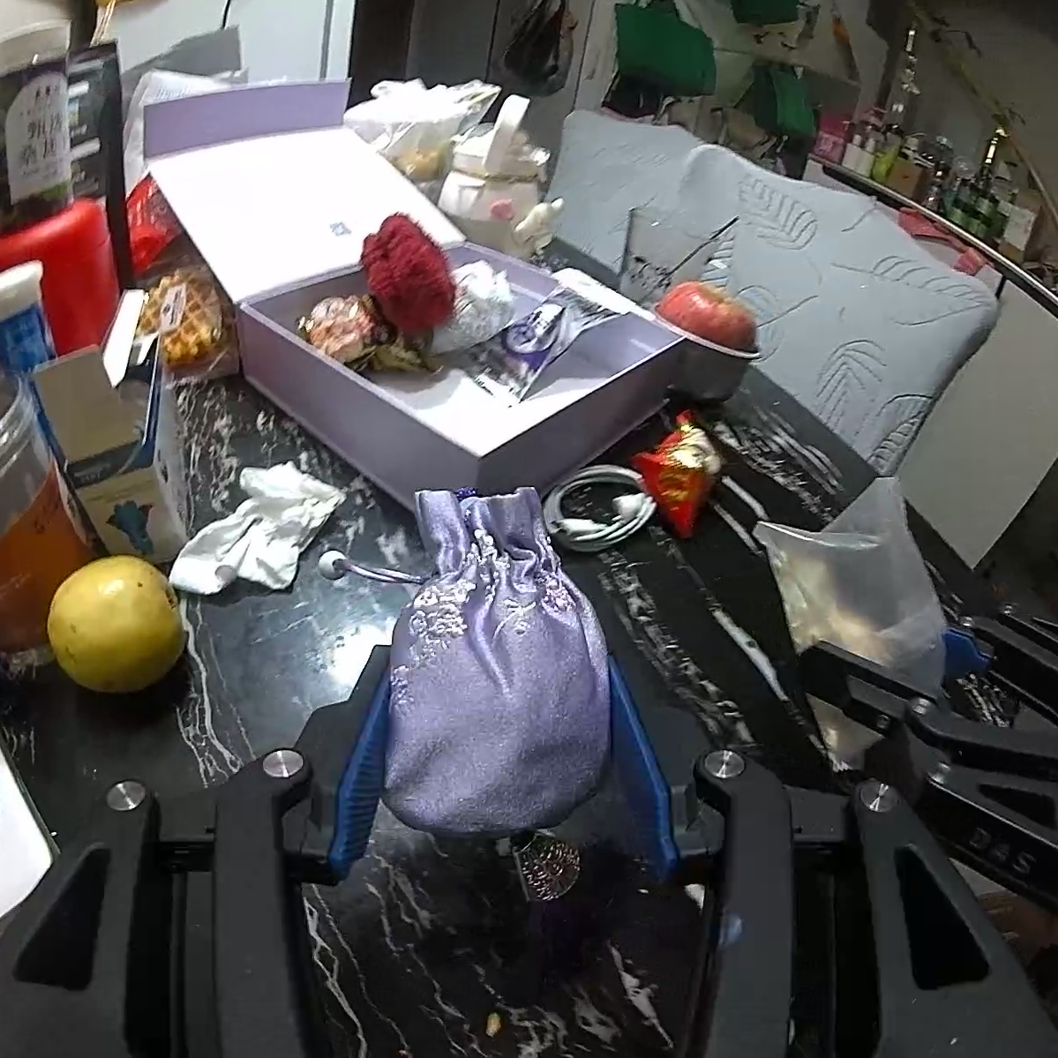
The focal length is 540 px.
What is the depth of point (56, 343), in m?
0.210
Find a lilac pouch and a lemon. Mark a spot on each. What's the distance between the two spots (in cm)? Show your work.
Lilac pouch: at (497, 740), depth ≈ 9.5 cm
Lemon: at (114, 617), depth ≈ 15.7 cm
Difference across the image ≈ 13.8 cm
Depth difference = 15.7 - 9.5 = 6.2 cm
Straight-line distance = sqrt(difference across the image^2 + depth difference^2) = sqrt(13.8^2 + 6.2^2) = 15.1 cm
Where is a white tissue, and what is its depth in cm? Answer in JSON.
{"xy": [257, 545], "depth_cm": 23.3}
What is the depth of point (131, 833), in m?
0.055
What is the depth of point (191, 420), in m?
0.311
